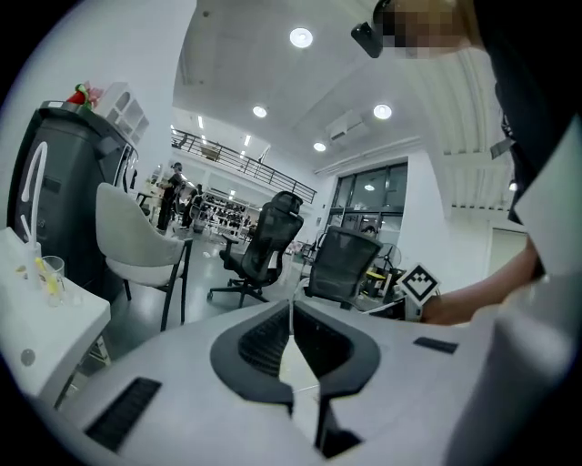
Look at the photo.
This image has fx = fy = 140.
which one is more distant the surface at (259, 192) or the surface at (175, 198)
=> It's the surface at (259, 192).
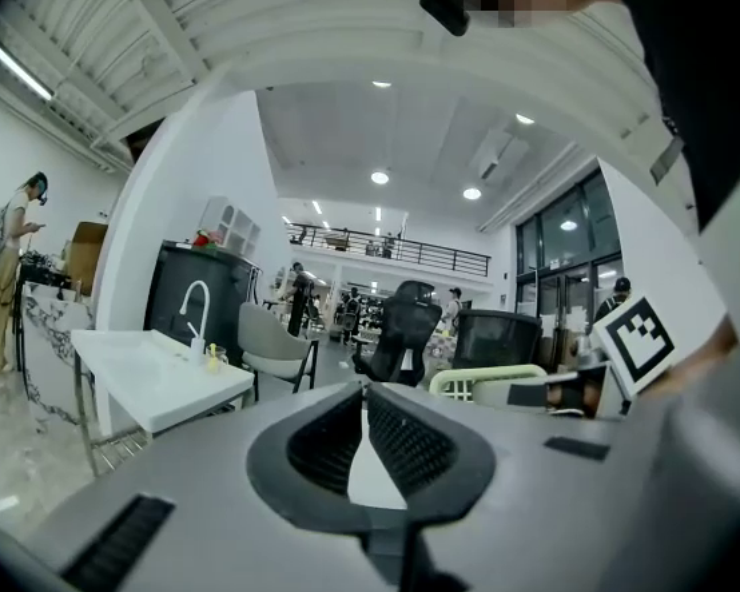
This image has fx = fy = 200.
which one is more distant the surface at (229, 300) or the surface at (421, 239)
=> It's the surface at (421, 239).
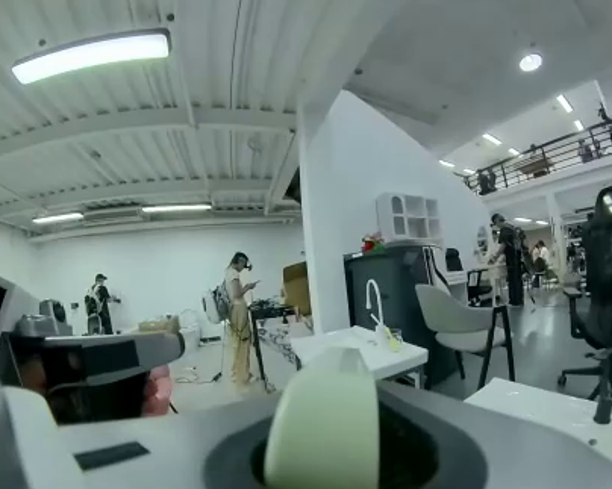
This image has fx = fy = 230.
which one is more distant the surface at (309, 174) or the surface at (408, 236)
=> It's the surface at (408, 236).
